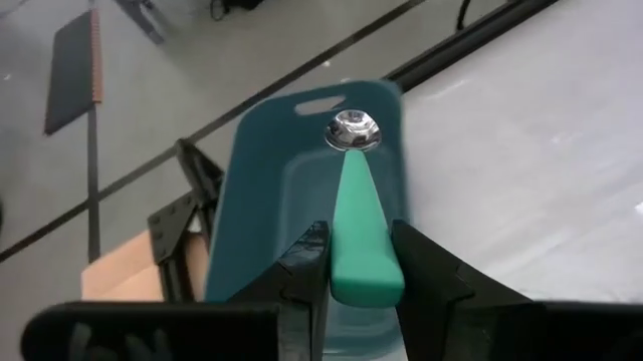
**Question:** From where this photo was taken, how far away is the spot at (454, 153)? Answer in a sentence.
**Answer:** The camera is 29.7 cm from the spot at (454, 153).

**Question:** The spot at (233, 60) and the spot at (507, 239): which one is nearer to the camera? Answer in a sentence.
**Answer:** That's the spot at (507, 239).

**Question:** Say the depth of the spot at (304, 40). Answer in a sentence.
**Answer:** The spot at (304, 40) sits about 179.1 cm away.

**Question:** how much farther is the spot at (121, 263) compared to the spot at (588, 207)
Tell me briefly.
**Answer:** 12.7 cm farther.

